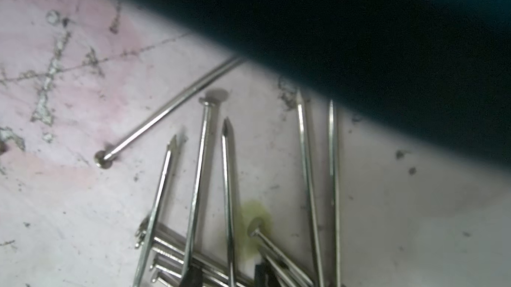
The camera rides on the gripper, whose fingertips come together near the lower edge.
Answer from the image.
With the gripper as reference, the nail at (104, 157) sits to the left.
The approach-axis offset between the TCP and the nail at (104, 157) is 0.018 m.
